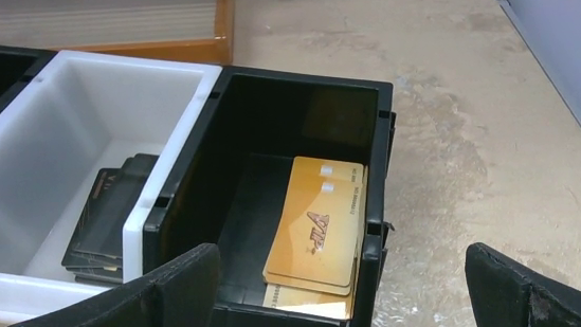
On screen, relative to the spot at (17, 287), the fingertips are higher.
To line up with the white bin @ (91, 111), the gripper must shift left.
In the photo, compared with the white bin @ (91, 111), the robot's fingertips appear lower.
